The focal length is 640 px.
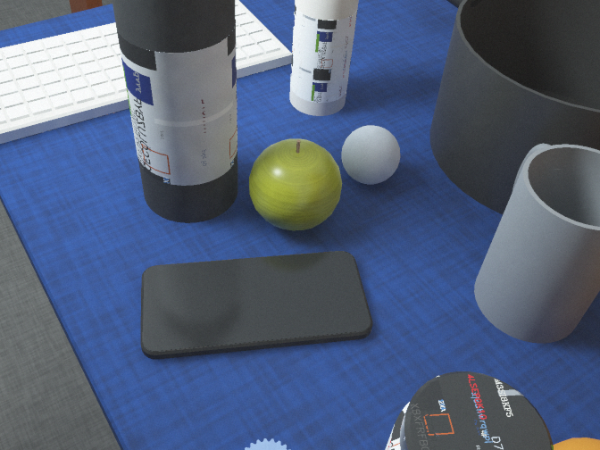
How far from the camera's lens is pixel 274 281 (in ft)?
1.482

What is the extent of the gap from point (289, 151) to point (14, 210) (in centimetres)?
22.0

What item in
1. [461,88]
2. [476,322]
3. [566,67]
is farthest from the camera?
[566,67]

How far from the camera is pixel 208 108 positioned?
1.395 ft

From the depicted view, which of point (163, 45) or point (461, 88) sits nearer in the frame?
point (163, 45)

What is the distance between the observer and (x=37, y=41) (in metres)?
0.626

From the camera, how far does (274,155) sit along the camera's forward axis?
46.2cm

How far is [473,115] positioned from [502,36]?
15.1 centimetres

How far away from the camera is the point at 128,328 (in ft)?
1.404

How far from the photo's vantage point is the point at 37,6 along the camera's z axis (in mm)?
2350

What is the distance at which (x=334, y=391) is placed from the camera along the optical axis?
40.5cm

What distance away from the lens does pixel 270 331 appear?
42.3 centimetres

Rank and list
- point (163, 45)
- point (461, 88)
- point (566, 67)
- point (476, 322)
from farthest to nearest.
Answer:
point (566, 67) > point (461, 88) > point (476, 322) > point (163, 45)

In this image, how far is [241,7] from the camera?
0.699 m

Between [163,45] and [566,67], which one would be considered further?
[566,67]

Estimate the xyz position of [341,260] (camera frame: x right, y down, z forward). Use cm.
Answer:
(3.0, 2.6, 46.9)

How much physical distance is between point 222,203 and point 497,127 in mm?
215

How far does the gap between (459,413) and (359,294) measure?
0.186 metres

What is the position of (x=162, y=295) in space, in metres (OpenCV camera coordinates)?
(-0.094, 0.048, 0.438)

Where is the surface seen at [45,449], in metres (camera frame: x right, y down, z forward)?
(-0.489, 0.432, 1.232)

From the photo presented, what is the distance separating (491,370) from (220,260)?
20.0 cm

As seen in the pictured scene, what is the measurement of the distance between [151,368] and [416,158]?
29.2 cm
